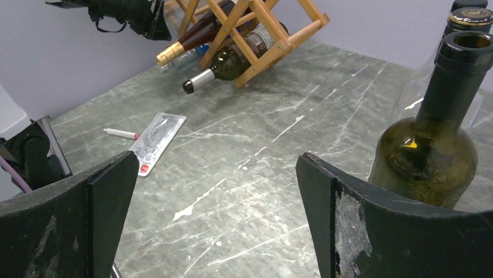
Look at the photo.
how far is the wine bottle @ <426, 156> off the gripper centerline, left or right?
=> That's 16.4 centimeters to the right.
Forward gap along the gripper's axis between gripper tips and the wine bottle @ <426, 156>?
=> About 4.0 centimeters along the axis.
